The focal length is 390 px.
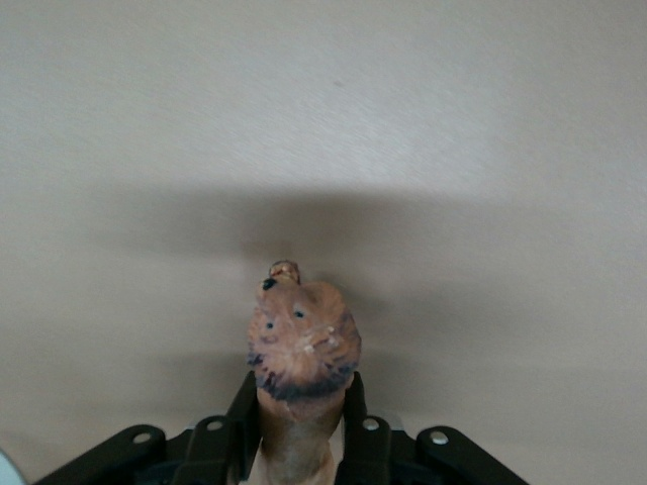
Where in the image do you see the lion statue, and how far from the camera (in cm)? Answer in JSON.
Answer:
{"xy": [302, 349], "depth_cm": 10.2}

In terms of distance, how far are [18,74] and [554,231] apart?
0.781ft

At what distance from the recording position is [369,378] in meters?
0.186

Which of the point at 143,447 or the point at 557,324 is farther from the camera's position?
the point at 557,324

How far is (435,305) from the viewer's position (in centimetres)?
17.9

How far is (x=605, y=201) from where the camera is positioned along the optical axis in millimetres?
170

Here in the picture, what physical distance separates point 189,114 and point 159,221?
48 millimetres

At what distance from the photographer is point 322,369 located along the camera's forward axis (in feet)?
0.338

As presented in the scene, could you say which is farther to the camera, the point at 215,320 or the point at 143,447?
the point at 215,320

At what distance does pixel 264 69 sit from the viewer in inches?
6.33

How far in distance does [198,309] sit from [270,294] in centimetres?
8.4

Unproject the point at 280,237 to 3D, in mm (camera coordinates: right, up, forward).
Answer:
(-20, 4, 174)

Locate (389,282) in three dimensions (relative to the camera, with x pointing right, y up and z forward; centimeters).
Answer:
(2.8, -1.6, 17.7)

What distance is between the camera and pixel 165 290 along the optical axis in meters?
0.178

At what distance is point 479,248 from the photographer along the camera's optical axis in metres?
0.174

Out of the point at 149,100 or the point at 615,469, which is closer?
the point at 149,100

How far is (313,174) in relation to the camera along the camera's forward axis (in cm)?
16.8
